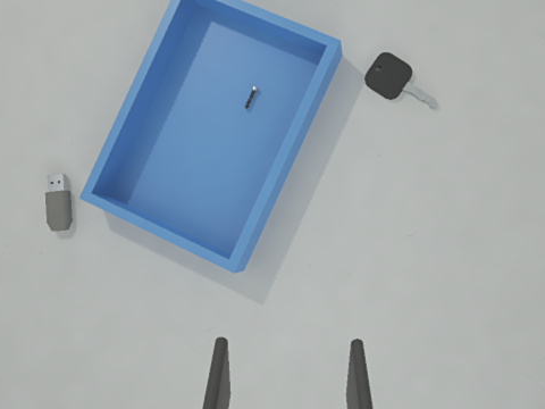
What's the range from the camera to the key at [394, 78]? 34.2 centimeters
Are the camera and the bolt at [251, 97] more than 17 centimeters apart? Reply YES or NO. YES
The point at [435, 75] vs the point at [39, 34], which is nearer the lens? the point at [435, 75]
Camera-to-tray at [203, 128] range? 36.3 centimeters
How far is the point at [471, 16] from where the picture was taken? 33.9 centimeters
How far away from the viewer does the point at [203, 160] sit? 36.2 centimeters
